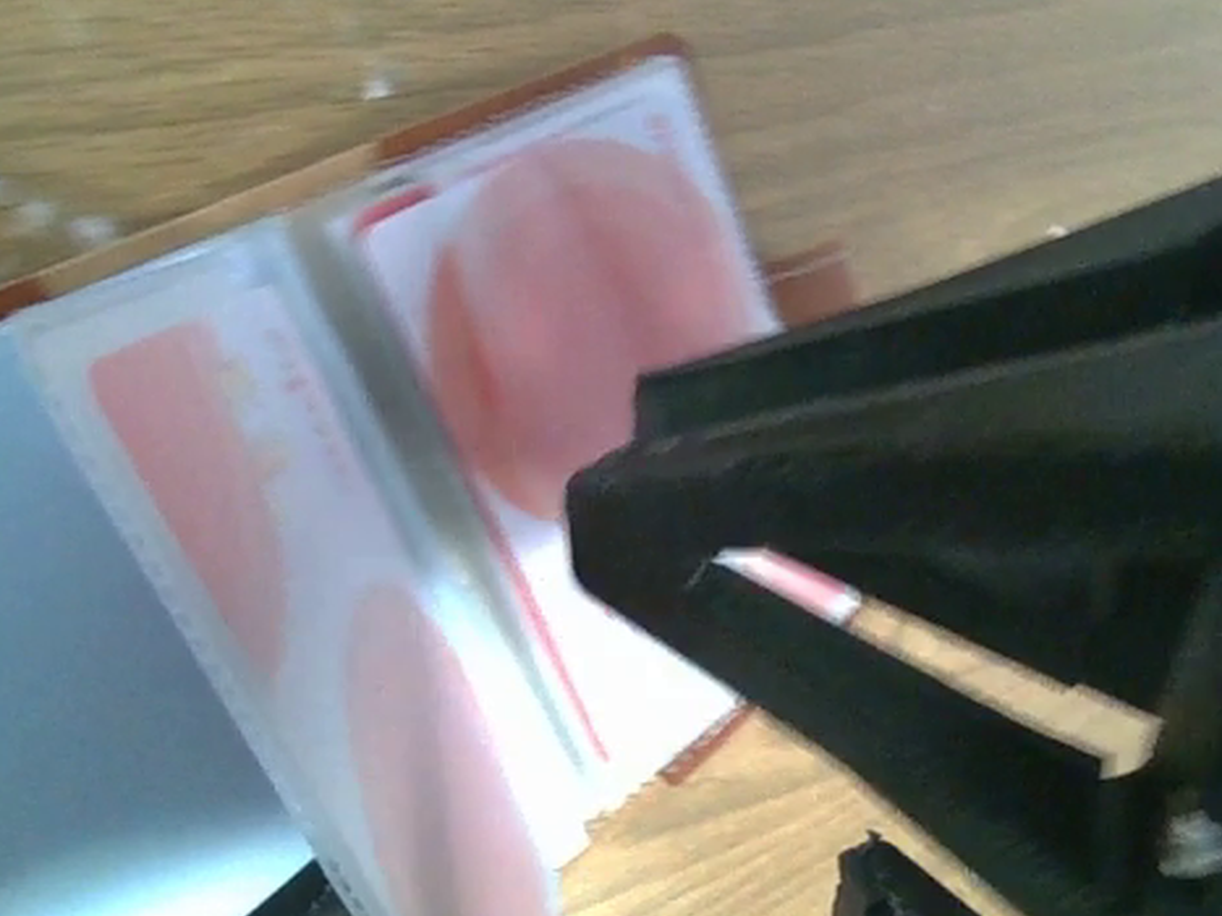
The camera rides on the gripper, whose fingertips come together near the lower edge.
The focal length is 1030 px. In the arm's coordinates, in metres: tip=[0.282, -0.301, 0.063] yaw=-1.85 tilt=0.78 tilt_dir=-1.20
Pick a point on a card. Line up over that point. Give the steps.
Card: at (391, 637)
Where the gripper would land: (366, 802)
Error right in the image ~ -0.001 m
Error up in the image ~ 0.023 m
Image right, in the arm's axes = (cos(yaw), sin(yaw)) = (cos(-1.85), sin(-1.85)) = (-0.276, -0.961)
Image up, in the arm's axes = (-sin(yaw), cos(yaw)) = (0.961, -0.276)
Move = error right * image right + error up * image up = -0.001 * (-0.276, -0.961) + 0.023 * (0.961, -0.276) = (0.022, -0.005) m
New position = tip + move = (0.282, -0.301) + (0.022, -0.005) = (0.304, -0.306) m
Distance to move = sqrt(0.022**2 + (-0.005)**2) = 0.023 m
Lined up before moving (within 0.02 m)? 0.023 >= 0.02, so no
